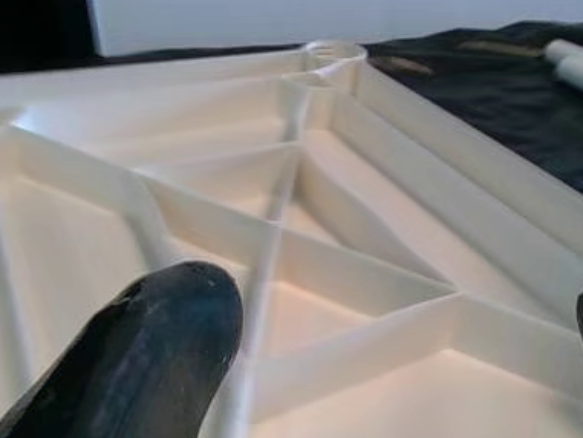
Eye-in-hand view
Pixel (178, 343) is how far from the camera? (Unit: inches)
The depth is 3.1 inches.
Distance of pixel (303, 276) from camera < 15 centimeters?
No
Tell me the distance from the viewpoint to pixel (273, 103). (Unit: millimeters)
About 492 millimeters.
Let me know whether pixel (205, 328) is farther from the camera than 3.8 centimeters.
Yes
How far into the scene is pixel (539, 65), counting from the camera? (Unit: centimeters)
Somewhere near 66.6 centimeters.
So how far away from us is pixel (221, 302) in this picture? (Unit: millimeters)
Close to 95 millimeters.
